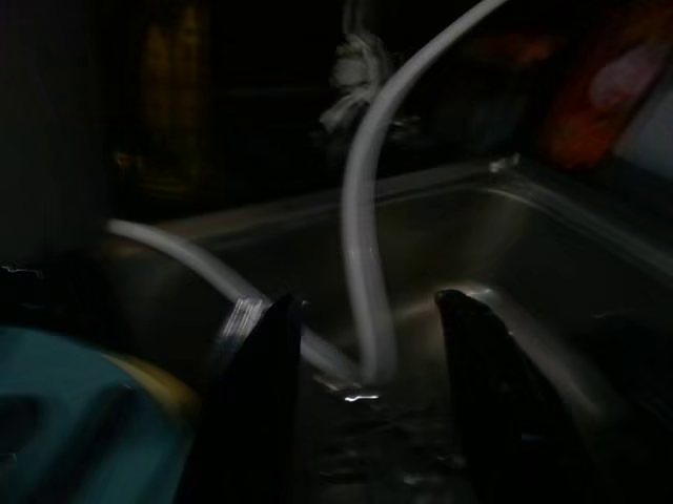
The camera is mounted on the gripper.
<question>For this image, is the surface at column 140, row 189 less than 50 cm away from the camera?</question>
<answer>Yes.</answer>
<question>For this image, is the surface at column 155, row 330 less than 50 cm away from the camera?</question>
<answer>Yes.</answer>
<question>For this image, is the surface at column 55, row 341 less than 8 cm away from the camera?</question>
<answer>No.</answer>
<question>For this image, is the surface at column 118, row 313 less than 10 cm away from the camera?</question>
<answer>No.</answer>
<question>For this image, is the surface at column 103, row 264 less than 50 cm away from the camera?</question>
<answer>Yes.</answer>
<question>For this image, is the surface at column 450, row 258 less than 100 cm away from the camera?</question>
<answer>Yes.</answer>
